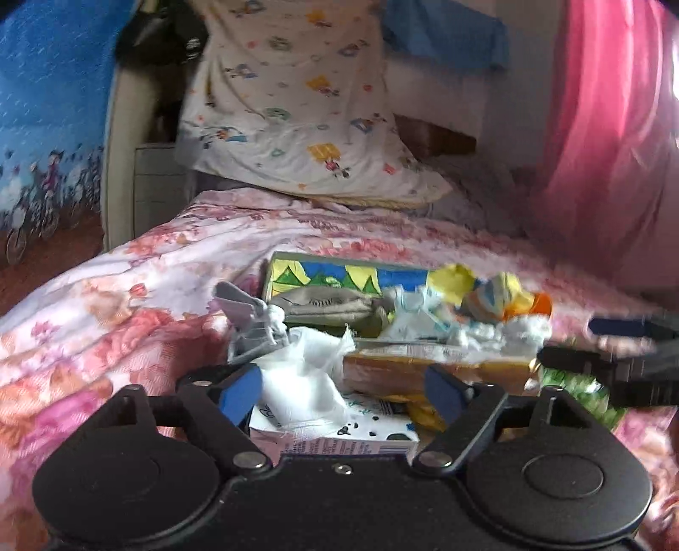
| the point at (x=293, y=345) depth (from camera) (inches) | 9 |
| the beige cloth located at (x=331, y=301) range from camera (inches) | 15 |
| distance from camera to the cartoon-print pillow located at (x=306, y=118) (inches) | 49 |
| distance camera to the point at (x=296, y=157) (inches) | 43 |
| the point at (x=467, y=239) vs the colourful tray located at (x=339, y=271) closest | colourful tray located at (x=339, y=271) |
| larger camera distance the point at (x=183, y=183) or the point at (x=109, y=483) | point at (x=183, y=183) |
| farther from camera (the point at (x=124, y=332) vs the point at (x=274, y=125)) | point at (x=274, y=125) |
